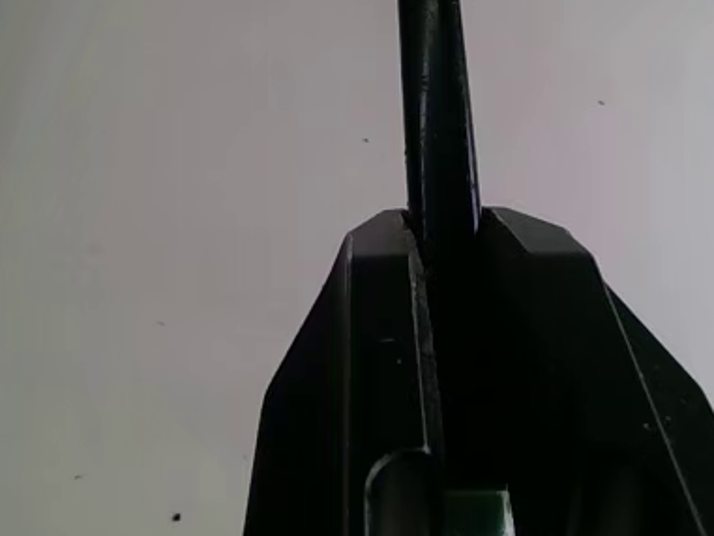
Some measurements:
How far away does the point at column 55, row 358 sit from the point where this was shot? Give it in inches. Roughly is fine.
7 in.
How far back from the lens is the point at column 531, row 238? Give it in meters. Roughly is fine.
0.08 m.
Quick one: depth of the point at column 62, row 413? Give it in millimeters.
170 mm.
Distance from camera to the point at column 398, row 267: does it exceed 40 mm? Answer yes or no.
Yes.
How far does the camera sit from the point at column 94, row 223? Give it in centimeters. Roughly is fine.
19 cm.
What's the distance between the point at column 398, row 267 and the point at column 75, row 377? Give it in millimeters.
122 mm.
